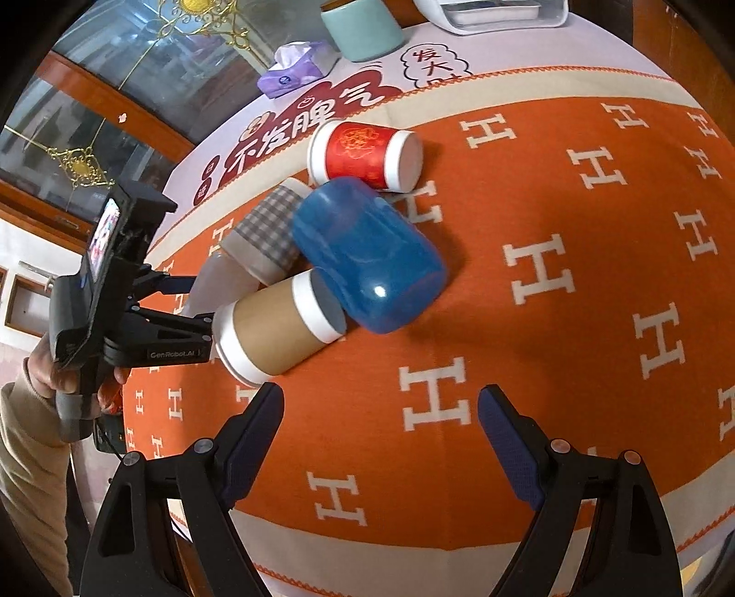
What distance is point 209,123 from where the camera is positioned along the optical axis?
52.6 cm

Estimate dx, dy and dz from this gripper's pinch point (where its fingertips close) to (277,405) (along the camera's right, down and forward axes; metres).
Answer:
(-0.044, 0.001, -0.021)

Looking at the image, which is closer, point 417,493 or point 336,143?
point 417,493

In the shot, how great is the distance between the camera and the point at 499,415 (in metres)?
0.096

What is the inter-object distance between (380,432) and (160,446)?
389 millimetres

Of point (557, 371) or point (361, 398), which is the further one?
point (361, 398)

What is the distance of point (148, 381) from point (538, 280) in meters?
0.557

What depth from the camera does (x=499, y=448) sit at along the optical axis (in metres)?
0.092

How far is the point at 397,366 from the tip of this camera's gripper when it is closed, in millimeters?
70

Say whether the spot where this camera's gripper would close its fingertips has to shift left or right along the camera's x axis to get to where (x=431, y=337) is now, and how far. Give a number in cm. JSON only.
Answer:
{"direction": "right", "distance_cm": 3.5}

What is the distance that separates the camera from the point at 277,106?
0.400 metres

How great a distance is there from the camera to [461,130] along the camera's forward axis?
0.224 meters

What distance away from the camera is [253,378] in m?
0.196

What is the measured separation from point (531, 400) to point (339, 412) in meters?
0.140

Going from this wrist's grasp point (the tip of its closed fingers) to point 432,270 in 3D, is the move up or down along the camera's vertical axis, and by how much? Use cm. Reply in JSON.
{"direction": "up", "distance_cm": 6.3}

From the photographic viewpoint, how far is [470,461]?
0.162 m

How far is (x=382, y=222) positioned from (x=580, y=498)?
0.166m

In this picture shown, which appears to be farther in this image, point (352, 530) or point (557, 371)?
point (352, 530)

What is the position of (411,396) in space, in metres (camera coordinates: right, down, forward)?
(0.022, 0.056, 0.189)

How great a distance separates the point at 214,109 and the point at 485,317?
80.2cm

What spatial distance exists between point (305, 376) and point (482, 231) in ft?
0.601

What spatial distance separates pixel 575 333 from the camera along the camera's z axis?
15.4 centimetres

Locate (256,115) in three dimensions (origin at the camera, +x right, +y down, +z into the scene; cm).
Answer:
(-25.4, -41.2, 42.9)

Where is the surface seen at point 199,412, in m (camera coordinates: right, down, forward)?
(-0.219, 0.118, 0.278)

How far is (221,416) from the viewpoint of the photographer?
0.853ft
